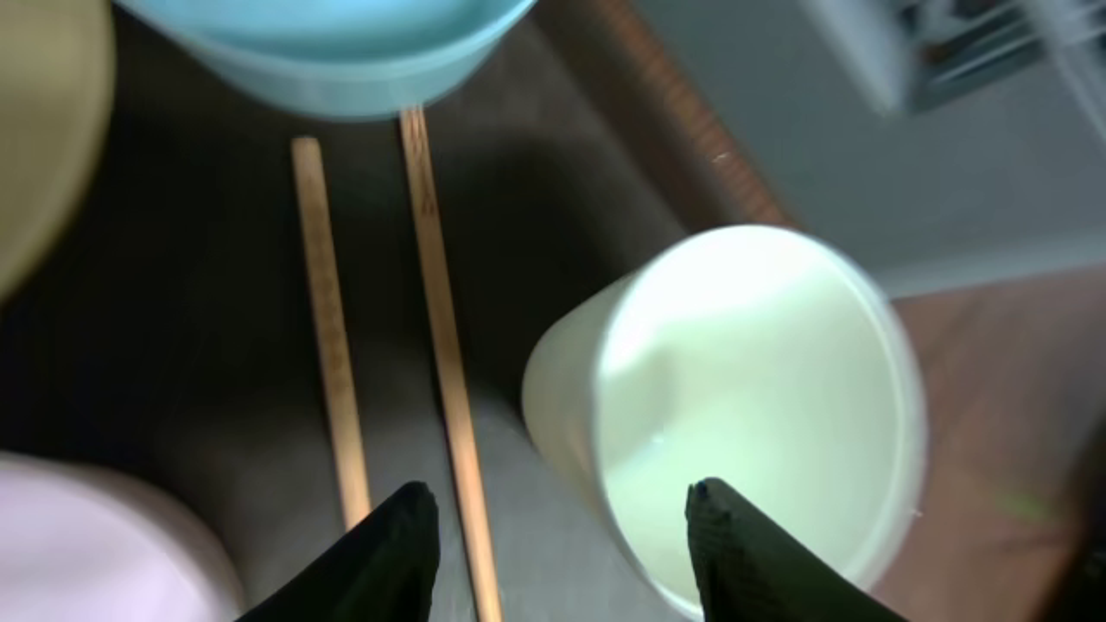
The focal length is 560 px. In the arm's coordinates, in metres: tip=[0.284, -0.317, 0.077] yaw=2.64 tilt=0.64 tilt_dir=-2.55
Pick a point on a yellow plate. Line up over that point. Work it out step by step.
Yellow plate: at (56, 31)
Spot straight below the gripper: (468, 448)
Gap right in the image ≈ -0.107 m
Gap up in the image ≈ 0.106 m
Image right, in the arm's axes = (cos(yaw), sin(yaw)) = (cos(2.64), sin(2.64)) = (-0.877, 0.481)
Image up, in the arm's axes = (-sin(yaw), cos(yaw)) = (-0.481, -0.877)
Move = gap right × image right + gap up × image up = -0.107 × (-0.877, 0.481) + 0.106 × (-0.481, -0.877) = (0.043, -0.144) m
Target = tip + move = (0.284, -0.317) + (0.043, -0.144) = (0.327, -0.461) m
Length of the move = √(0.043² + (-0.144)²) = 0.150 m
Lined up before moving (within 0.02 m)? 0.150 ≥ 0.02, so no
